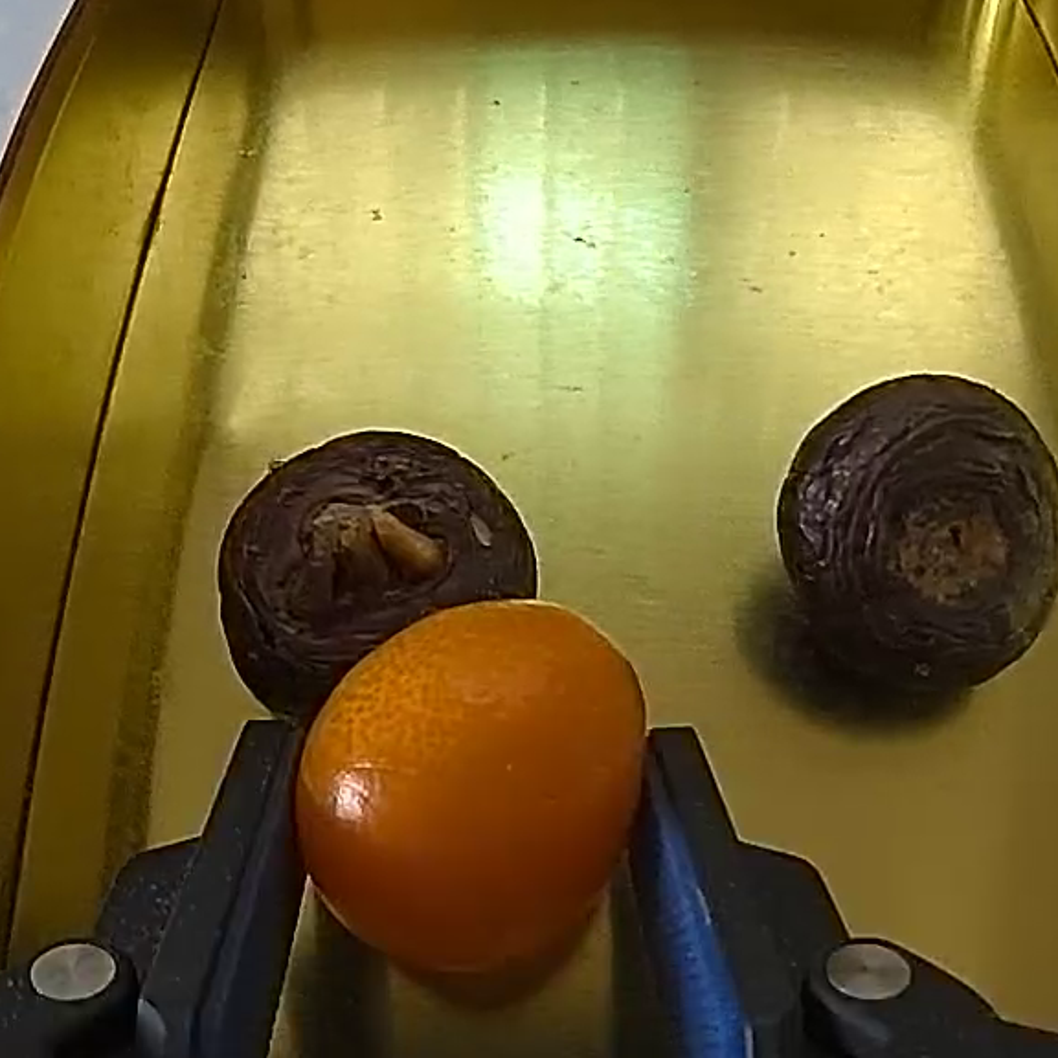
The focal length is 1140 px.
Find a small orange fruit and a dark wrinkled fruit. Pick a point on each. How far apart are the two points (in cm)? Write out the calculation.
Small orange fruit: at (471, 766), depth ≈ 10.1 cm
Dark wrinkled fruit: at (359, 535), depth ≈ 13.0 cm
Difference in the image plane ≈ 2.3 cm
Depth difference = 13.0 − 10.1 = 2.9 cm
Distance = √(difference in the image plane² + depth difference²) = √(2.3² + 2.9²) = 3.7 cm
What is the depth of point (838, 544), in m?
0.130
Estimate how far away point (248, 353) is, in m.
0.177
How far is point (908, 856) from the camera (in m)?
0.134
